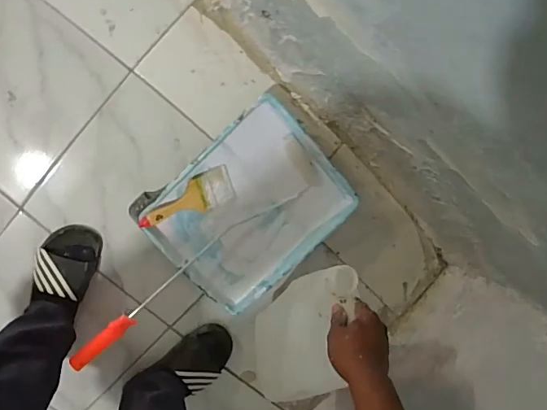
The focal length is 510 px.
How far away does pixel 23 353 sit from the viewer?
740 millimetres

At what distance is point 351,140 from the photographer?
100.5 cm

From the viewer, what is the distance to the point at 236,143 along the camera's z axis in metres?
0.93

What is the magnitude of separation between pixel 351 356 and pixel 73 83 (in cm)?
68.1

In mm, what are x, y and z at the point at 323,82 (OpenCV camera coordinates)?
(101, -228, 934)

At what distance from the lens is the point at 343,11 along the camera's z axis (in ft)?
1.97

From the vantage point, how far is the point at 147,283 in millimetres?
977

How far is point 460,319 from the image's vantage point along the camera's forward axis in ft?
3.41

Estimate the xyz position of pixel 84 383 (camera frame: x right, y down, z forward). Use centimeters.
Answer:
(-40.7, 40.3, 101.4)

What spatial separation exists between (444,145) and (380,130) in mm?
217

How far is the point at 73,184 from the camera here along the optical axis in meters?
0.91

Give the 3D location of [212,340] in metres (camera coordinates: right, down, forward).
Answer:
(-0.124, 0.290, 1.046)

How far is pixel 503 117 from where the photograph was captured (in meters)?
0.49

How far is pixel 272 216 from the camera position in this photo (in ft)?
3.19
